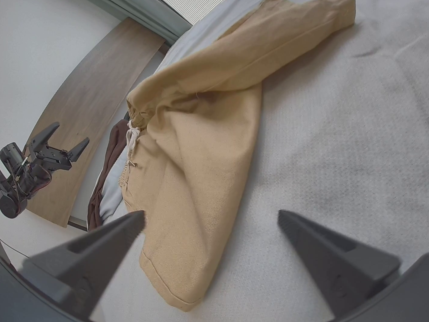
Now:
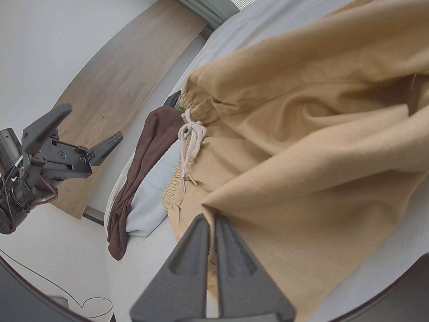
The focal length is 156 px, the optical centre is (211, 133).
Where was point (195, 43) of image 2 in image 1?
[154, 59]
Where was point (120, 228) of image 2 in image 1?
[96, 213]
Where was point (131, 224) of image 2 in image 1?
[102, 208]
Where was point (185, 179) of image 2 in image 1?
[129, 164]
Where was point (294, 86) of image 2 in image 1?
[158, 103]
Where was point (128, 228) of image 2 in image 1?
[101, 213]
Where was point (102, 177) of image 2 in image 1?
[81, 187]
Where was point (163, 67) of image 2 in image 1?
[126, 85]
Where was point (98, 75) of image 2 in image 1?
[70, 97]
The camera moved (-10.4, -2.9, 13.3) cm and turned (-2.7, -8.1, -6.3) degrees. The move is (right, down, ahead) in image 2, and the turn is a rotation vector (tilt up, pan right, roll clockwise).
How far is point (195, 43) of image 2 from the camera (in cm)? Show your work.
Same point in image 1: (154, 59)
Lens distortion: too large to triangulate
Depth ≈ 100.8 cm
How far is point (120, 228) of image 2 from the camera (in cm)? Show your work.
Same point in image 1: (96, 213)
Lens distortion: too large to triangulate
Depth ≈ 28.8 cm
